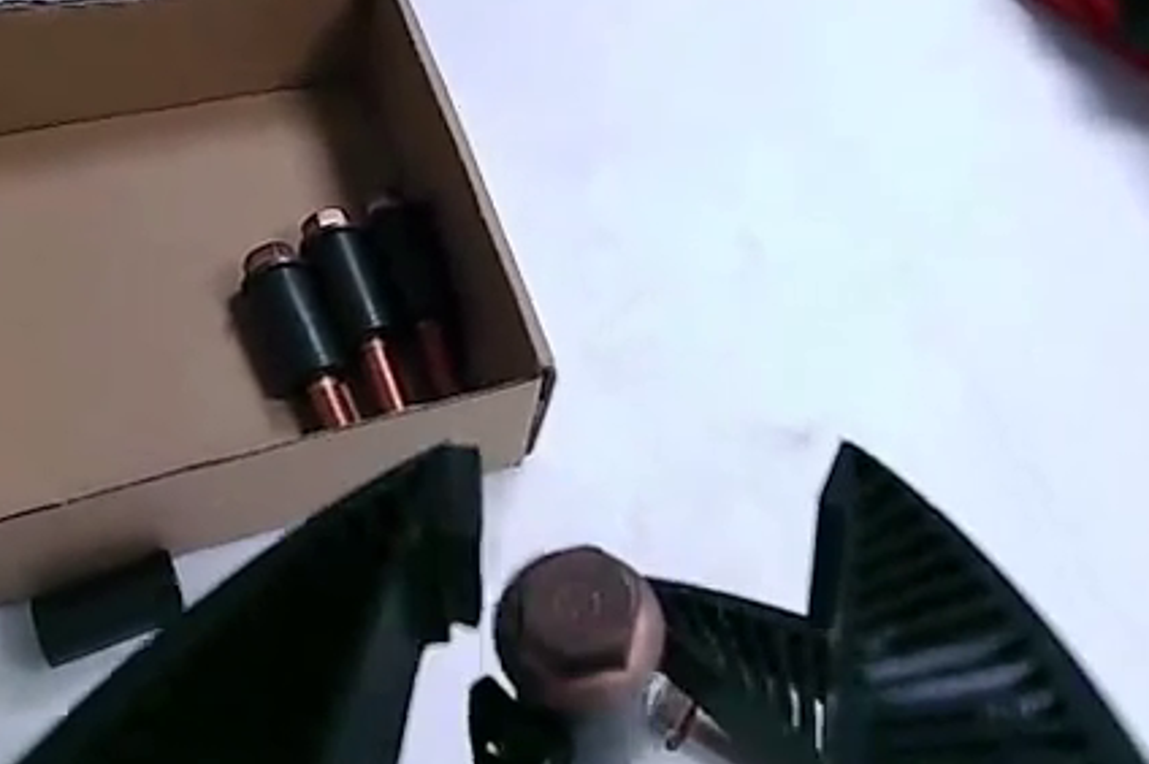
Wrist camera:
1. Hey, how wide's the loose black sleeve (cm)?
1.7
2. Along the viewing direction, how far away is the loose black sleeve (cm)?
29.9
